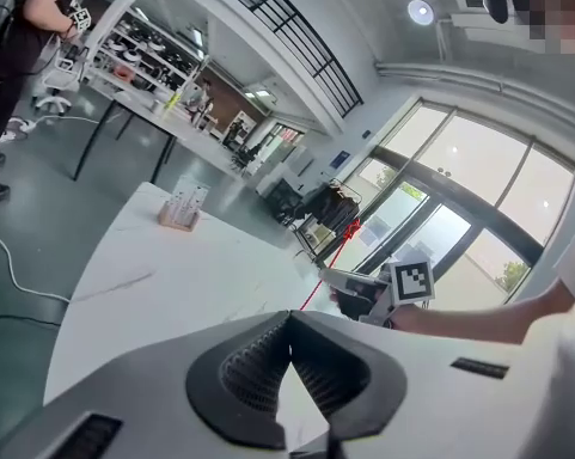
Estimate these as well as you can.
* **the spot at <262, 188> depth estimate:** 4.56 m.
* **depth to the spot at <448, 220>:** 2.24 m.
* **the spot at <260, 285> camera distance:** 0.57 m.
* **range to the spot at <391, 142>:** 3.47 m.
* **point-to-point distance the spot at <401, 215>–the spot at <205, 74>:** 6.59 m.
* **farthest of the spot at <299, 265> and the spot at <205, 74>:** The spot at <205, 74>.
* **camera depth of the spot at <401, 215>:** 2.83 m.
